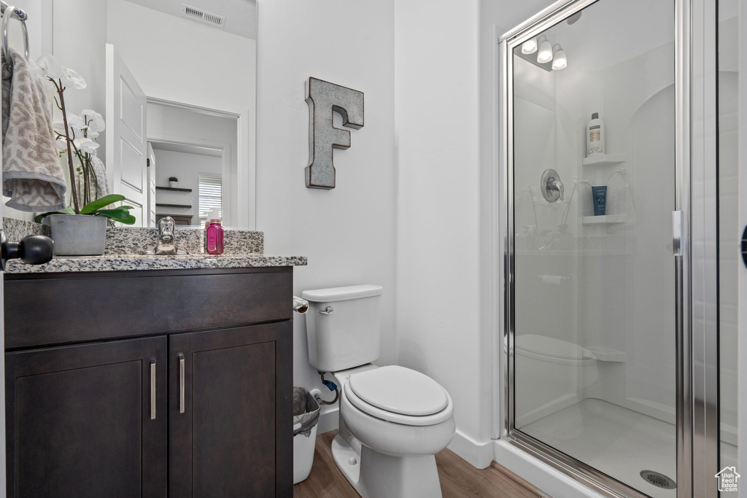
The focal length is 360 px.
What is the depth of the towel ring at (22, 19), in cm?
88.2
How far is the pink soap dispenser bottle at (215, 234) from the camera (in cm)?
147.9
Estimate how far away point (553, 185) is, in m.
1.576
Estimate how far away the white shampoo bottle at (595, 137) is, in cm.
144.2
